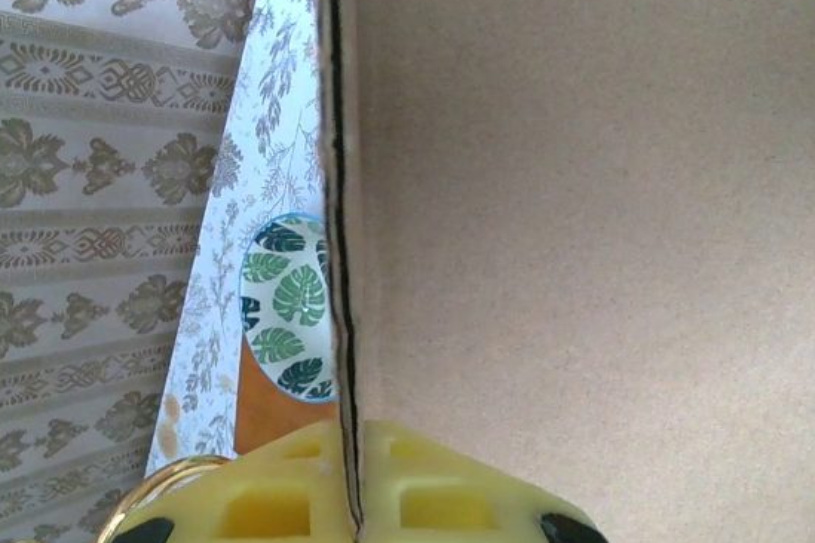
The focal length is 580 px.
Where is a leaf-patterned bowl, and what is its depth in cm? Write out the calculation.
Location: (285, 297)
Endpoints: (280, 217), (290, 395)
Apparent size = sqrt((290 - 280)^2 + (395 - 217)^2) = 178 px
True size ≈ 11.8 cm
Distance = focal length * true size / apparent size = 580 * 11.8 / 178 = 38.4 cm
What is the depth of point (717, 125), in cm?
11.2
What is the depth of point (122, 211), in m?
0.49
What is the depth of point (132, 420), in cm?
62.1
